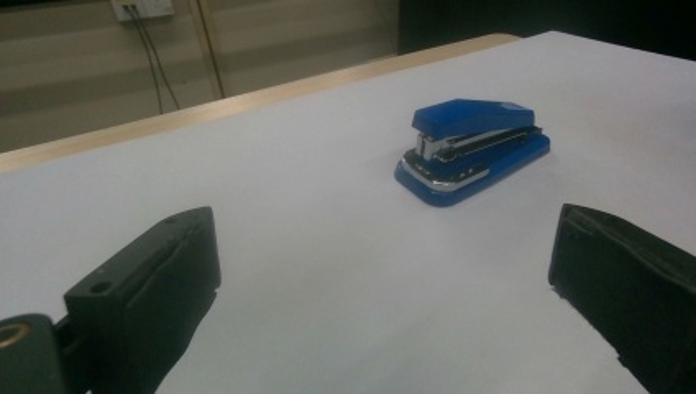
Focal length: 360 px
[request] is the blue stapler thinner than 5 centimeters across
Yes or no?
[reply] no
[request] How long is it, the blue stapler?
[reply] 11.1 centimeters
[request] From where this photo was taken, how far away is the blue stapler?
[reply] 26.7 centimeters
